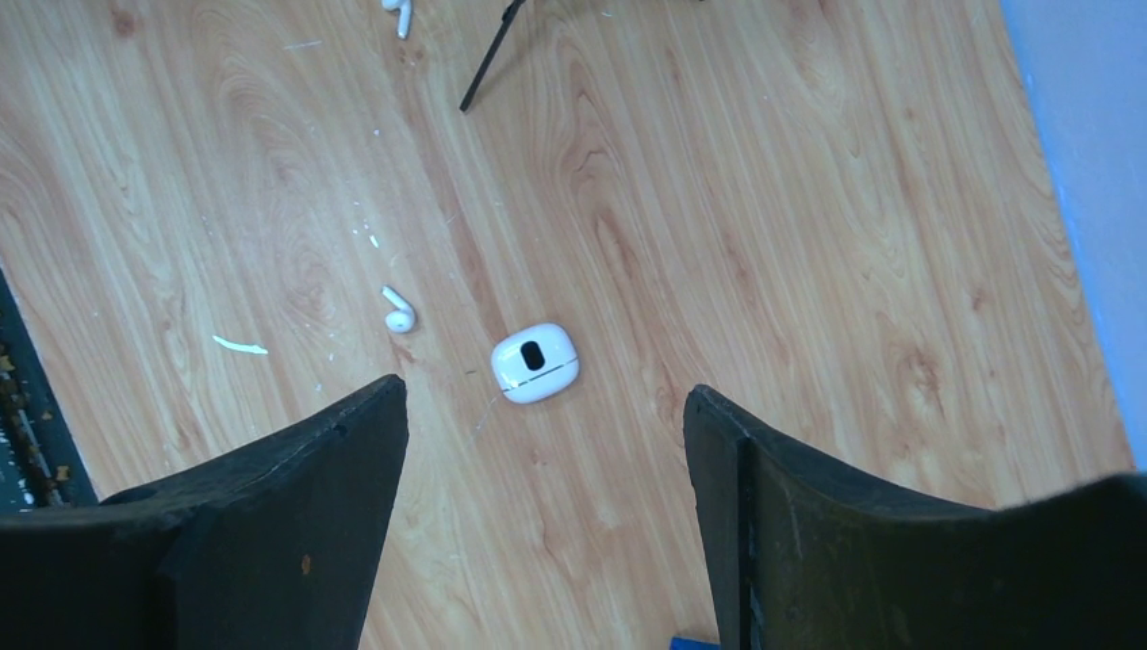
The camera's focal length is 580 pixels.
Input: What gripper opening do I need for the white charging case at <536, 364>, in millimetres? Roughly is fine. Write numbers in words.
Output: Fifty-three millimetres.
Input: Between the black tripod stand at <475, 84> and the white charging case at <536, 364>, how far is it, in millimetres? Roughly is fine. Write numbers in words.
Output: One hundred eighty-three millimetres.
